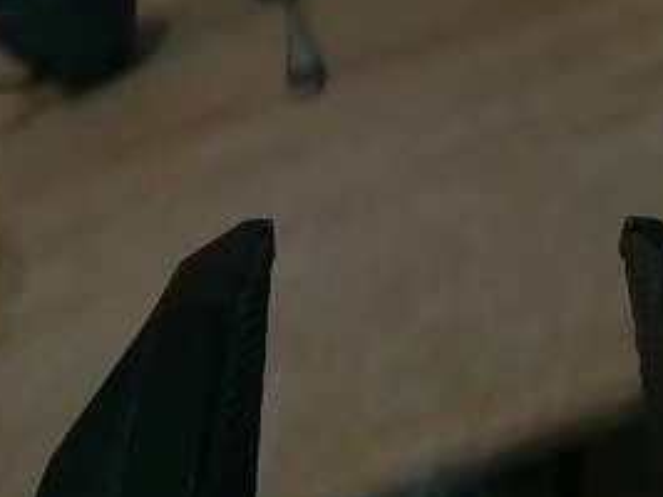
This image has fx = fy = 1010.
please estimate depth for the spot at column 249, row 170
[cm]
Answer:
40.2 cm
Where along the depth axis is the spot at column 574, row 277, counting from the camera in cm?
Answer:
28.3 cm
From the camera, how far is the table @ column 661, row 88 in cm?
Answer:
34.2 cm
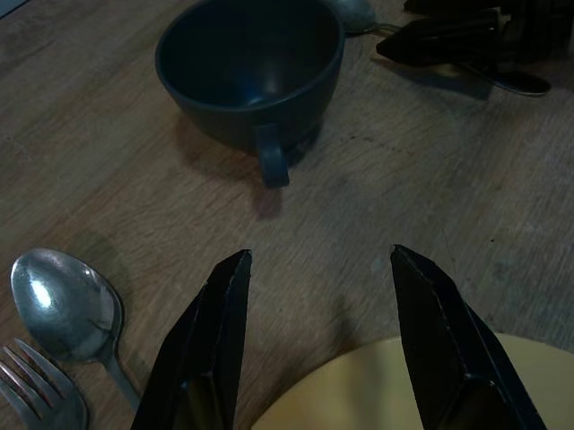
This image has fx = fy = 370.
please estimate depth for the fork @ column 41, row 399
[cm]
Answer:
16.4 cm
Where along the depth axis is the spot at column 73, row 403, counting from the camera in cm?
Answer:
16.2 cm
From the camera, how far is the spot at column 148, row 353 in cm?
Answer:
17.4 cm
